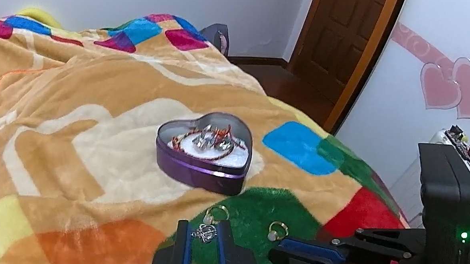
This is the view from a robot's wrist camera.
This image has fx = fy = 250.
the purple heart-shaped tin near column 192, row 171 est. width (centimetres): 9.6
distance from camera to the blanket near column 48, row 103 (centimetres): 26.4
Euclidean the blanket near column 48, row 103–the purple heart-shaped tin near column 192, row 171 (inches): 8.5
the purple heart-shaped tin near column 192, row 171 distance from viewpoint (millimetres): 224
